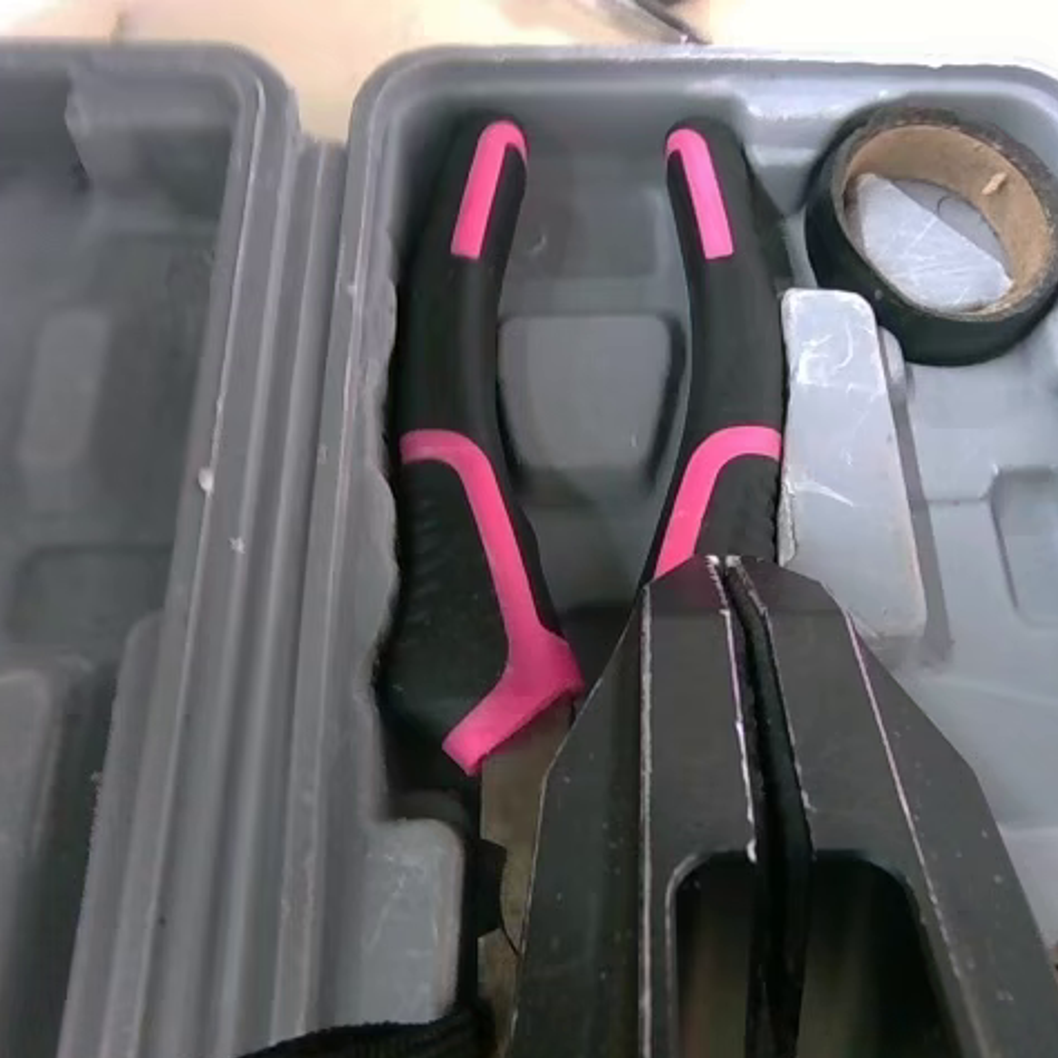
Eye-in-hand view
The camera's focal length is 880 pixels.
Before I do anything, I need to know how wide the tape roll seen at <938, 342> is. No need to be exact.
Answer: around 4 cm
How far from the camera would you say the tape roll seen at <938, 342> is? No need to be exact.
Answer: around 13 cm
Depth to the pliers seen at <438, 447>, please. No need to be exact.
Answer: around 11 cm
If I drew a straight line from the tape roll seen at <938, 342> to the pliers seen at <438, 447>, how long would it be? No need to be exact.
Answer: around 8 cm
